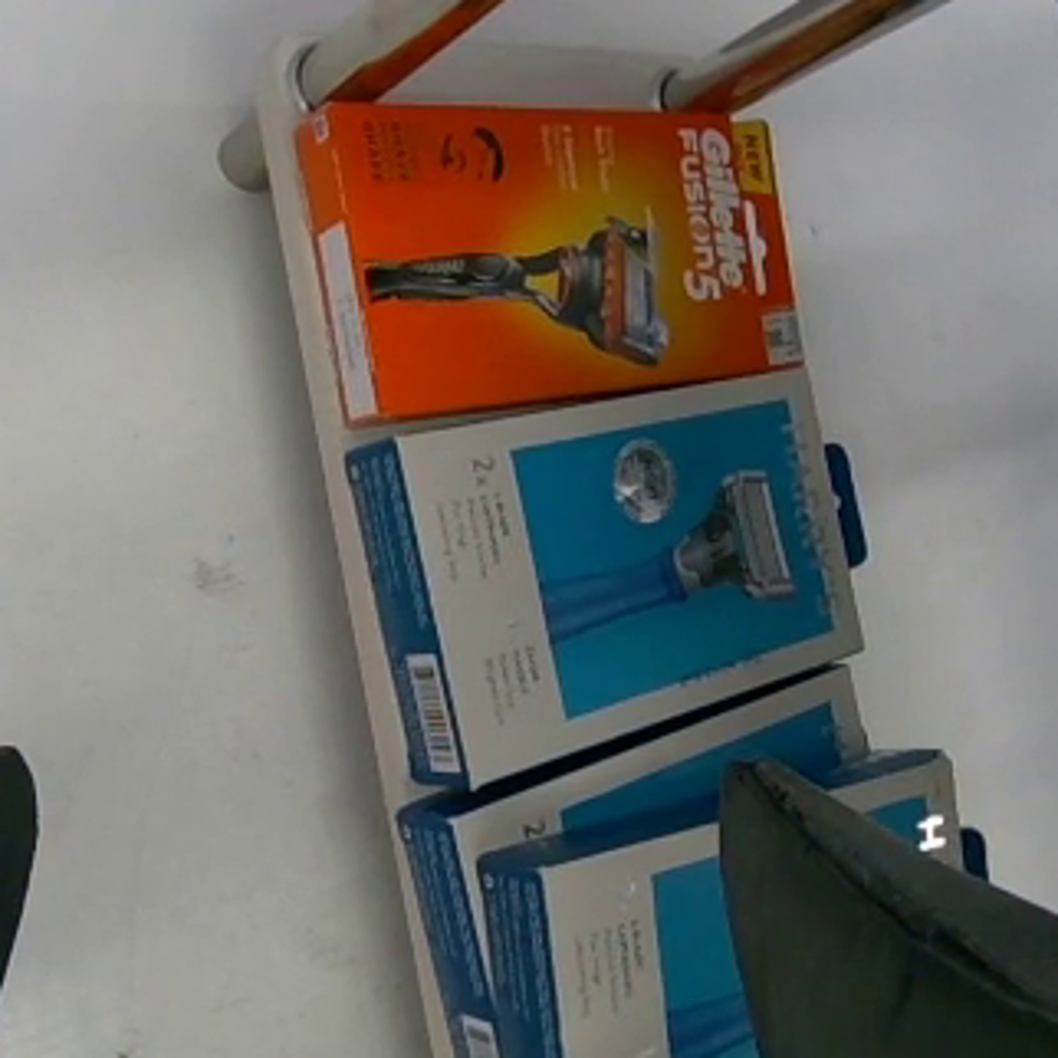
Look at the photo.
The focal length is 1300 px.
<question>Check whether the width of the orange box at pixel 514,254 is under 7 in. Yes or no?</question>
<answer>Yes.</answer>
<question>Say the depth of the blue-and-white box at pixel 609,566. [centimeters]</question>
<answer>~43.5 cm.</answer>
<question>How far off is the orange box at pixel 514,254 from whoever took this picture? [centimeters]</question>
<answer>~43.1 cm.</answer>
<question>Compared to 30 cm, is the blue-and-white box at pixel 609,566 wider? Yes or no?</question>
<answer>No.</answer>
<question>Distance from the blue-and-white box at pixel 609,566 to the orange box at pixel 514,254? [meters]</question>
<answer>~0.109 m.</answer>
